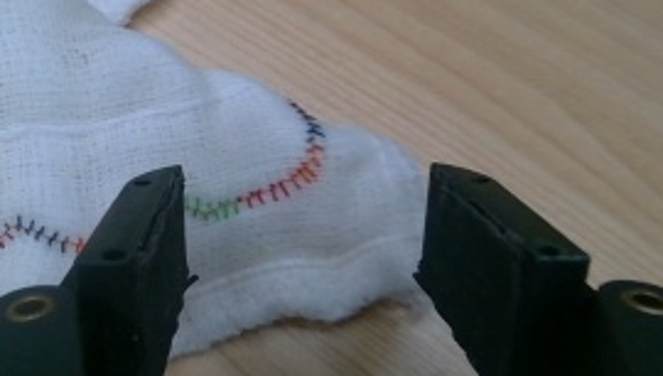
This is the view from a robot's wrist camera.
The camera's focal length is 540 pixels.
The real-world distance between the cloth @ (283, 229) and the spot at (155, 94) is approximately 42 mm.
The cloth @ (283, 229) is at a depth of 103 mm.
The estimated depth of the spot at (349, 178) from the camera is 112 mm.
The distance from the spot at (367, 126) to the spot at (349, 178) is 35 mm.
The spot at (322, 190) and the spot at (585, 97) are 97 mm apart.
Going straight from the spot at (541, 109) to the spot at (651, 38) covers 53 mm.
The distance between the lens and the spot at (585, 97) is 163 mm.
Between the spot at (367, 126) and the spot at (155, 94), the nearer to the camera turns out to be the spot at (155, 94).
